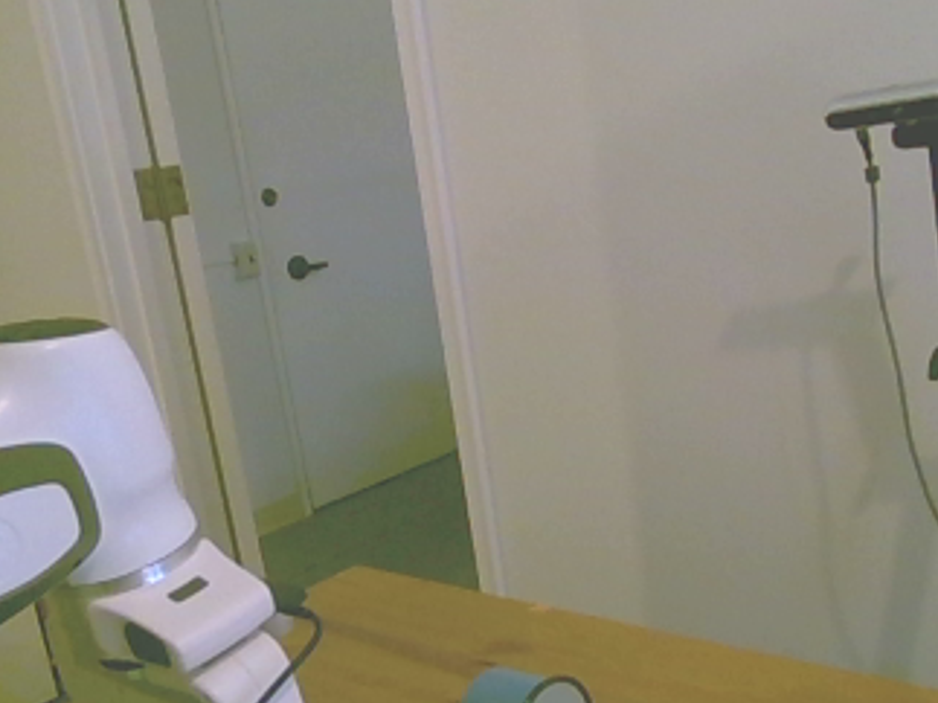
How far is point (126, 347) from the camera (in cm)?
59.8
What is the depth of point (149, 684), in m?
0.656
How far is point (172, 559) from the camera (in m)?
0.617
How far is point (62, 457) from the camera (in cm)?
55.3
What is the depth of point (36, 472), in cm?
54.0
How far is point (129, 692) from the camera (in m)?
0.673
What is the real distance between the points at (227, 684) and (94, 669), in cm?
14.5
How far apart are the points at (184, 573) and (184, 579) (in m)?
0.004
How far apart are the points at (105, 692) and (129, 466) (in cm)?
17.8
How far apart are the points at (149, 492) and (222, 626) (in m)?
0.080
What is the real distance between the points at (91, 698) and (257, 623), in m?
0.173
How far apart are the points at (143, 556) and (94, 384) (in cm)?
9.4
